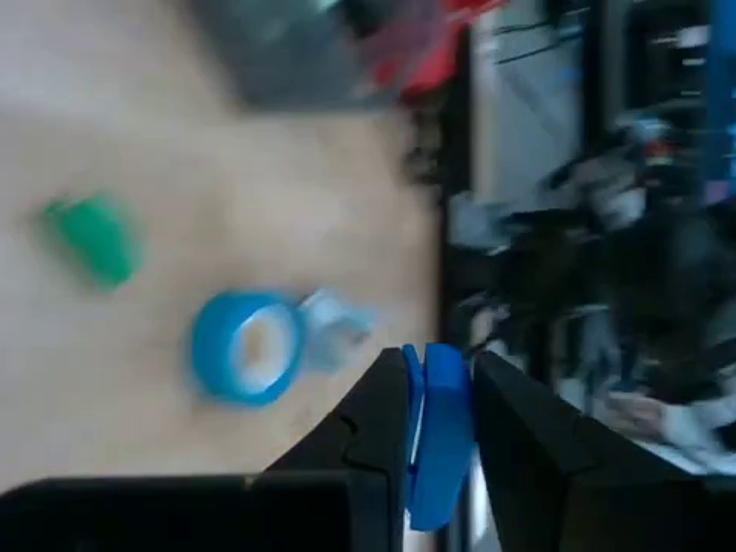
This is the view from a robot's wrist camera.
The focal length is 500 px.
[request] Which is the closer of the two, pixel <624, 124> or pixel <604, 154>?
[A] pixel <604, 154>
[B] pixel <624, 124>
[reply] [A] pixel <604, 154>
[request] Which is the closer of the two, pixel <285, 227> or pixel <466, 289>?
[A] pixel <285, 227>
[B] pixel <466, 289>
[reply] [A] pixel <285, 227>
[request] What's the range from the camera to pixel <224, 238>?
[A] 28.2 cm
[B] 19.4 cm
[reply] [A] 28.2 cm
